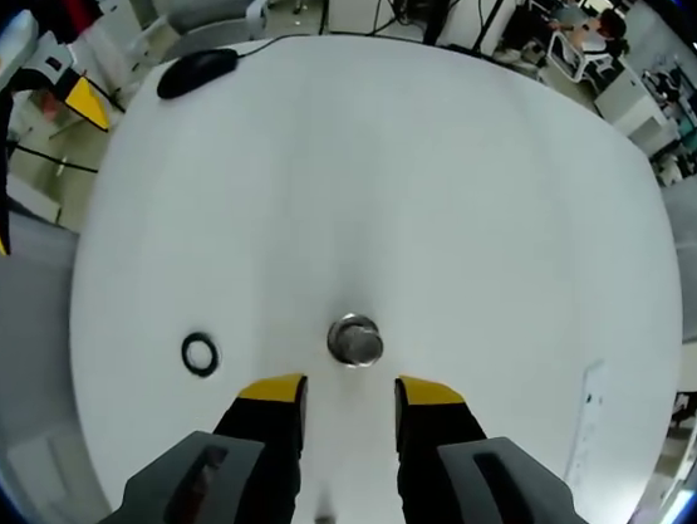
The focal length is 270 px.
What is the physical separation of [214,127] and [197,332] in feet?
0.637

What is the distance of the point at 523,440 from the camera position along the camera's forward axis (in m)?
0.170

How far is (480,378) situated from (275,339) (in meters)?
0.164

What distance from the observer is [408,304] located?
7.59 inches

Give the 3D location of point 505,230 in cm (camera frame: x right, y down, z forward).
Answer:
(14.5, -2.9, 21.4)

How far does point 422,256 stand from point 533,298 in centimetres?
11.9

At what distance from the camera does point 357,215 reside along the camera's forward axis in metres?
0.205

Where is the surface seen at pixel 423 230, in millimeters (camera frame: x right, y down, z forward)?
(60, -25, 207)

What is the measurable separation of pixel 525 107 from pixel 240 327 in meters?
0.429

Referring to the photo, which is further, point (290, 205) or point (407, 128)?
point (407, 128)

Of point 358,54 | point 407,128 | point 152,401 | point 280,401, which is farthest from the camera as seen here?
point 358,54

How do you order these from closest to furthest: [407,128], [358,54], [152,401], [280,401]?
[280,401] < [152,401] < [407,128] < [358,54]

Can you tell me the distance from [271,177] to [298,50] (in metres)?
0.199

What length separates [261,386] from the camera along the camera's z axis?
0.087m

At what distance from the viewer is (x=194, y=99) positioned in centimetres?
22.6

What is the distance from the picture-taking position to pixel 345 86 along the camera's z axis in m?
0.239

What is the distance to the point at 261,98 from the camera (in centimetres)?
22.9

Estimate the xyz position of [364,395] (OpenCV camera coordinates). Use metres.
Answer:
(0.012, 0.096, 0.175)

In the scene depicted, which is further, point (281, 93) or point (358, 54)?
point (358, 54)

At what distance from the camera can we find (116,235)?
0.185 m

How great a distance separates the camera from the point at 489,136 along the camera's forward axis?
0.787 ft

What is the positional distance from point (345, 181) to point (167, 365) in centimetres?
21.1
